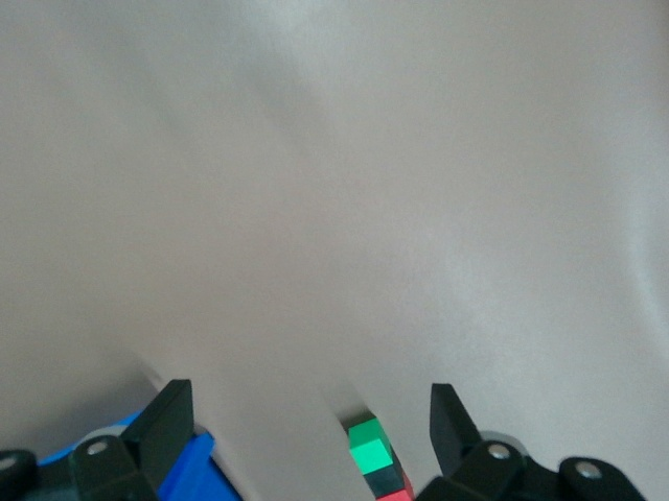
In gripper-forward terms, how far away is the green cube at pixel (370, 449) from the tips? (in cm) 23.4 cm.
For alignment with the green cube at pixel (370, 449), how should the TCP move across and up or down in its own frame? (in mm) Right by 43 mm / down by 157 mm.
